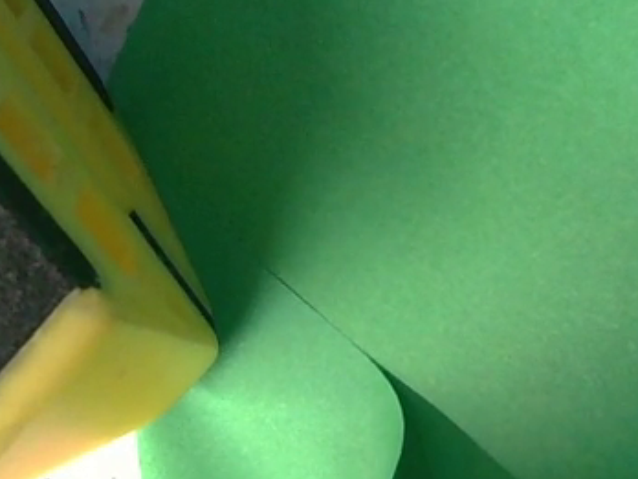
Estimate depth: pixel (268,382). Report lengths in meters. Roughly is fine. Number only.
0.10

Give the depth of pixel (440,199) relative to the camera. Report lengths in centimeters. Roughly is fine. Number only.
9

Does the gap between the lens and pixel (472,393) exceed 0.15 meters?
Nope.

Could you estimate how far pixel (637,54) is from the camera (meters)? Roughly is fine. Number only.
0.08

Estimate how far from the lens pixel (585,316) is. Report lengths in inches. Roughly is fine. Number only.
3

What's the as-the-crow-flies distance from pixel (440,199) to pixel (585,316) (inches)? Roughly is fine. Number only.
1

